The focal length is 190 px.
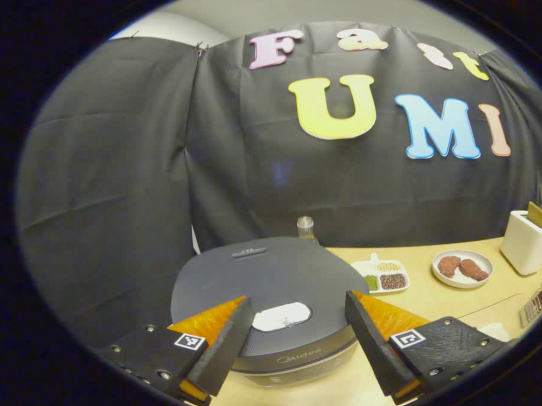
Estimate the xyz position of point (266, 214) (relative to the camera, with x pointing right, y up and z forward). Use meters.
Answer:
(-0.018, -0.054, 0.807)

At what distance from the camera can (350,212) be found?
707mm

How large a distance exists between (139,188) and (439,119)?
1284 millimetres

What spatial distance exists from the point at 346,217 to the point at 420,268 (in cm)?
37.2

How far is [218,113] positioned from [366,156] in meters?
0.712

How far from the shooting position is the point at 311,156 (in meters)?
0.709

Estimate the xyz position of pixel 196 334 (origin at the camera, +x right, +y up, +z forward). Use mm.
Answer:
(-48, -87, 80)

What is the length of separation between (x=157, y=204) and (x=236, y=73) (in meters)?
0.827

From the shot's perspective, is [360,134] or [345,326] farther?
[360,134]

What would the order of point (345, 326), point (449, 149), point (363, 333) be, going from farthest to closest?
point (449, 149), point (345, 326), point (363, 333)

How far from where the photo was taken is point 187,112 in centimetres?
85.3

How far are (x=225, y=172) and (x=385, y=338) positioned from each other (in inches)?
32.66

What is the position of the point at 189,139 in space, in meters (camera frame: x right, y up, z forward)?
(-0.419, 0.355, 0.848)

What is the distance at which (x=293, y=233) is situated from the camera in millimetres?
793

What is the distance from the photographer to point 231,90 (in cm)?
79.7

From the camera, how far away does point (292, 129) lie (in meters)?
0.718

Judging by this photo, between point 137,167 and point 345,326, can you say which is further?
point 137,167

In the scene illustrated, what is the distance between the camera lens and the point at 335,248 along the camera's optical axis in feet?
2.434

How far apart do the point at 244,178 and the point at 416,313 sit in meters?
0.808

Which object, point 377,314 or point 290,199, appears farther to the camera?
point 290,199

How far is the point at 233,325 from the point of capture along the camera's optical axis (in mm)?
100

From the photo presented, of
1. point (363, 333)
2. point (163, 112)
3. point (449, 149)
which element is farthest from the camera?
point (163, 112)

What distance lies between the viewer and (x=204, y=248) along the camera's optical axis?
90.7 centimetres
